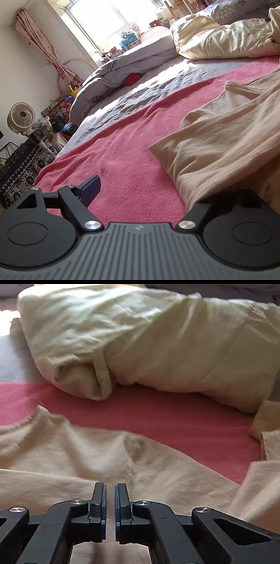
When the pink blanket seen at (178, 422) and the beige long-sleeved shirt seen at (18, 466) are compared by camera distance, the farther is the pink blanket.
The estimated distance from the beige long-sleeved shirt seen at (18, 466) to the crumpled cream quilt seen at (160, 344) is 19.4 centimetres.
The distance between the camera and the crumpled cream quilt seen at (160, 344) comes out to 29.3 centimetres.
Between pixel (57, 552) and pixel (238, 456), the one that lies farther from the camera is pixel (238, 456).
